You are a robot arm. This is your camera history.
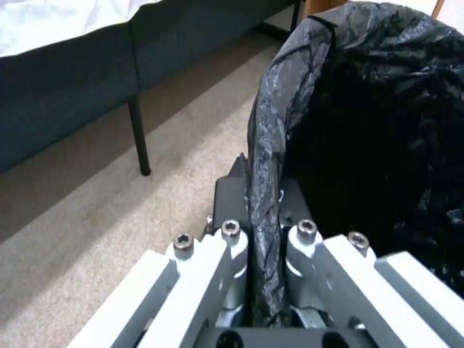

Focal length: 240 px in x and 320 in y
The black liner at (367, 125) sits seventeen centimetres from the camera.
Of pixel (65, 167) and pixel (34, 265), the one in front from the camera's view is pixel (34, 265).
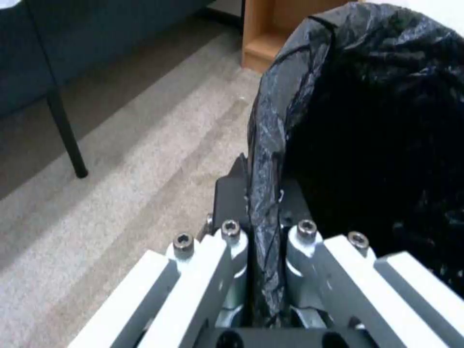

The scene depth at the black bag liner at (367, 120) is seventeen centimetres.
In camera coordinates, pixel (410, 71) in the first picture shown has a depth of fifteen centimetres.
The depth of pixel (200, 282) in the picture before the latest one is seven centimetres.
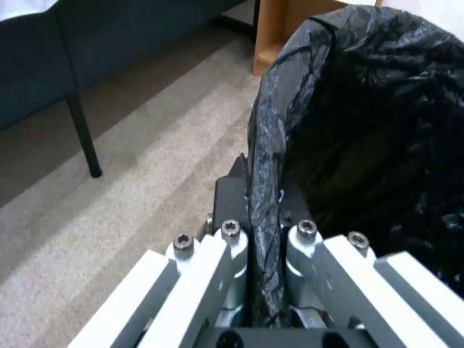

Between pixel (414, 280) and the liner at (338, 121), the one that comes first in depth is pixel (414, 280).
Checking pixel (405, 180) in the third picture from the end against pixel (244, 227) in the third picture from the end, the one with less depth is pixel (244, 227) in the third picture from the end.
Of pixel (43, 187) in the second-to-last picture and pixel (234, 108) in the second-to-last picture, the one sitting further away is pixel (234, 108) in the second-to-last picture.
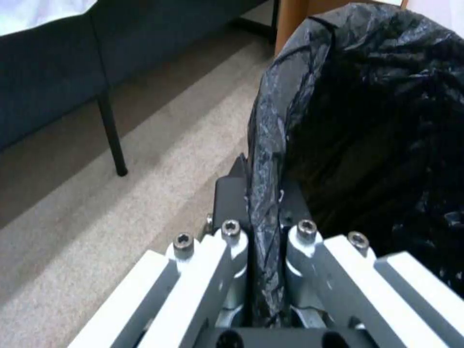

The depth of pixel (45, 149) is sixty-nine centimetres.
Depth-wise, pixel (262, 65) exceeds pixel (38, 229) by fifty-six centimetres.
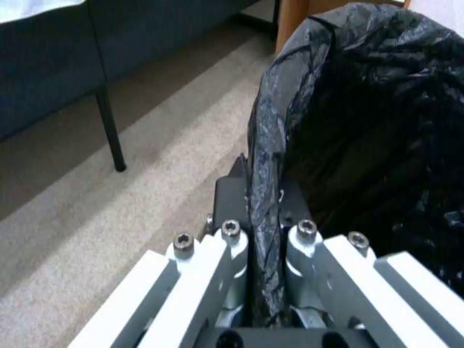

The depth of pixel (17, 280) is forty-five centimetres.
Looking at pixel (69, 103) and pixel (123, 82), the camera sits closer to pixel (69, 103).
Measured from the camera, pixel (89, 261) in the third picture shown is forty-eight centimetres away.
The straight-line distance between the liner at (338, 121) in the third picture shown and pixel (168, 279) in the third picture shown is fifteen centimetres.
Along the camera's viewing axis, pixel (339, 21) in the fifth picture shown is fourteen centimetres out.
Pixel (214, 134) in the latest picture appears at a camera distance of seventy-four centimetres.
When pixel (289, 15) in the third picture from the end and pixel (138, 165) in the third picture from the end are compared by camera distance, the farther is pixel (289, 15) in the third picture from the end.
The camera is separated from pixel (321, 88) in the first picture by fifteen centimetres.
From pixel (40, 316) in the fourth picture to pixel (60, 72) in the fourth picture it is thirty-three centimetres.
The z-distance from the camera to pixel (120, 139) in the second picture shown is seventy-one centimetres.
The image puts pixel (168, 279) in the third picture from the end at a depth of eight centimetres.
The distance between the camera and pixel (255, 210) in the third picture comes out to ten centimetres.
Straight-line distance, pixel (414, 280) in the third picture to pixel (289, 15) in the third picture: one hundred twenty-one centimetres.
